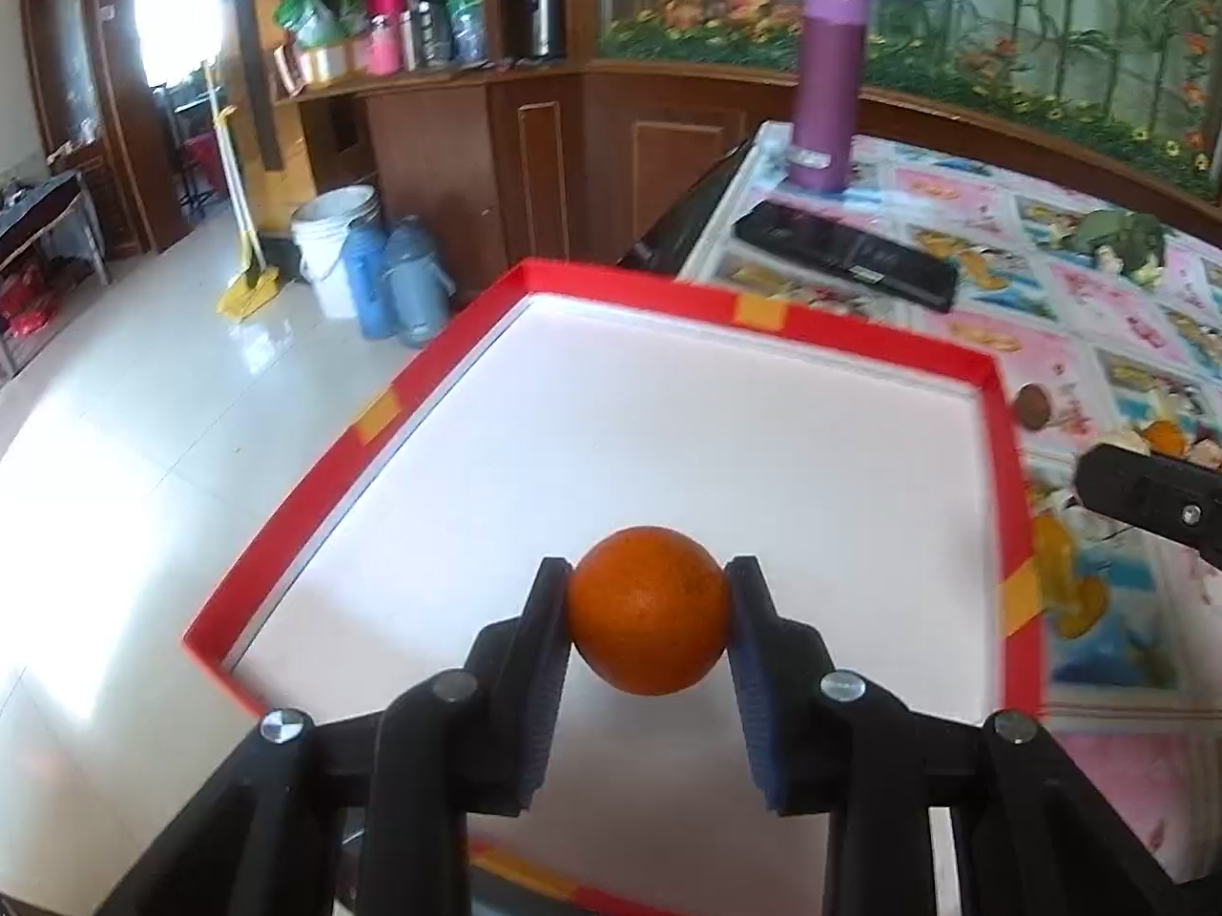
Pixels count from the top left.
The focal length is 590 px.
Q: If this shot were printed on clear film and looked at from the back, would the orange at (646, 602) appear on the left or right of the purple flask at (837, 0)?
A. left B. right
A: B
Q: Looking at a transparency of this image from its reverse side, is the purple flask to the left or right?
A. left B. right
A: A
Q: Which of the orange at (646, 602) or the purple flask would a ball rolled straight from the camera at constant speed hit first, if aimed at each in turn?
A. the orange B. the purple flask
A: A
